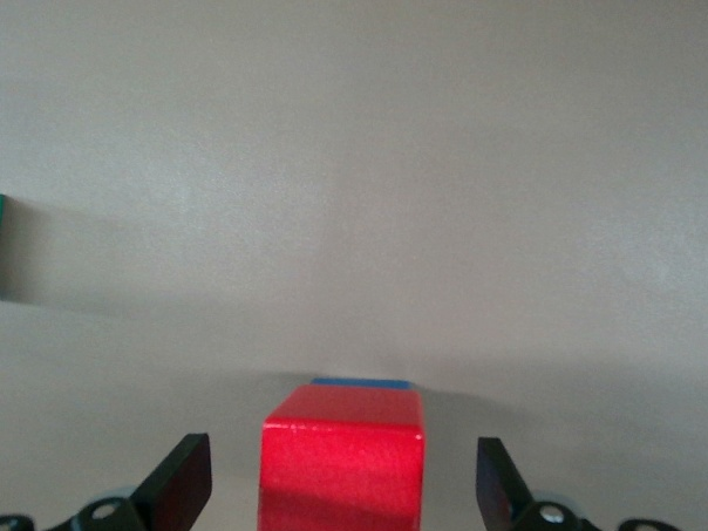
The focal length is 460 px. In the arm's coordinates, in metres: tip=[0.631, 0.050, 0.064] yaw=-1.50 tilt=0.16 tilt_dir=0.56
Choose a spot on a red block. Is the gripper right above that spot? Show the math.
Red block: pixel (342, 448)
Where the gripper would land: (348, 448)
Offset right in the image ≈ -0.001 m
Offset up in the image ≈ 0.003 m
Image right, in the arm's axes = (cos(yaw), sin(yaw)) = (cos(-1.50), sin(-1.50)) = (0.071, -0.997)
Image up, in the arm's axes = (-sin(yaw), cos(yaw)) = (0.997, 0.071)
Move = offset right × image right + offset up × image up = -0.001 × (0.071, -0.997) + 0.003 × (0.997, 0.071) = (0.003, 0.001) m
Goal = tip + move = (0.631, 0.050) + (0.003, 0.001) = (0.634, 0.051) m
Distance to move = √(0.003² + 0.001²) = 0.003 m
Lined up (within 0.02 m)? 0.003 < 0.02, so yes
